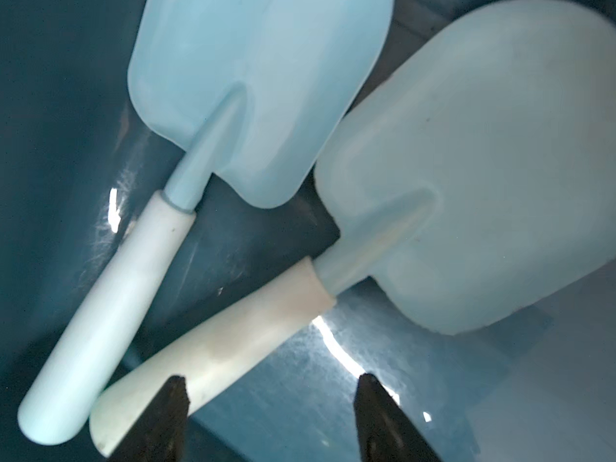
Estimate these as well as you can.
<question>What's the hand-relative offset to the shovel at pixel (493, 174)? Answer in centimeters.</question>
<answer>Right by 6.4 cm, up by 5.3 cm, forward by 2.9 cm.</answer>
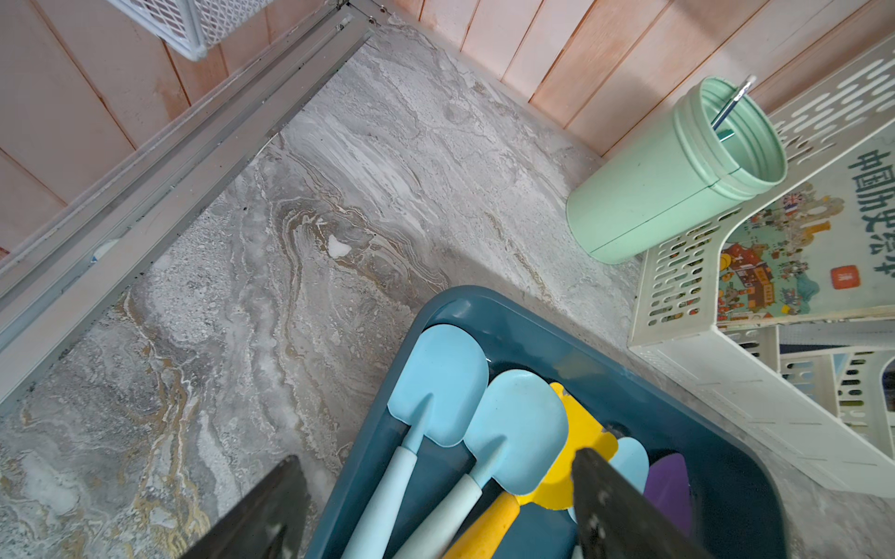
<question>What's the hand-relative offset to the dark teal storage box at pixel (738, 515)? Answer in centimeters.</question>
<answer>Right by 25.3 cm, down by 19.3 cm, forward by 9.1 cm.</answer>
